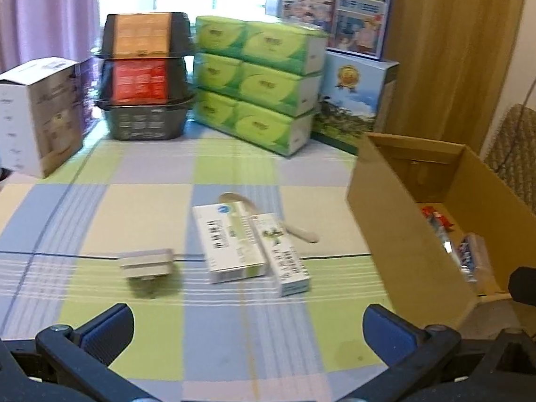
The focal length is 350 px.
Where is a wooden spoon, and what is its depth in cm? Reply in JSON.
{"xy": [299, 231], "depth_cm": 50.3}
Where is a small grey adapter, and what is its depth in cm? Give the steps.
Pixel: (148, 264)
Edges: (119, 267), (174, 262)
Apparent span = √((174 - 119)² + (267 - 262)²) = 55 px
Physical span ≈ 6.2 cm
Depth = focal length · physical span / apparent span = 350 · 6.2 / 55 = 39.5 cm
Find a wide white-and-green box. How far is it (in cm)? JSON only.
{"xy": [230, 242], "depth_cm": 44.6}
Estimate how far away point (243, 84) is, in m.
0.65
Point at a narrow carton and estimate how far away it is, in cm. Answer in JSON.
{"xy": [287, 259], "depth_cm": 42.9}
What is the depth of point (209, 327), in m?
0.37
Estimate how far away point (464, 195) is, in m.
0.54
